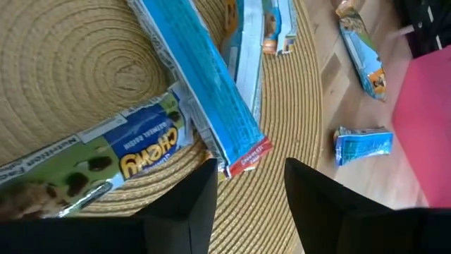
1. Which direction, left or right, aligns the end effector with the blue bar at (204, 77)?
left
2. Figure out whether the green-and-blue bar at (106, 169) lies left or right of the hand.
left
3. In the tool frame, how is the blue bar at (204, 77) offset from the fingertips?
left: 24 millimetres / up: 36 millimetres / forward: 34 millimetres
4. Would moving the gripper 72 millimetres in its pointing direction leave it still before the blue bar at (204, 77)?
no
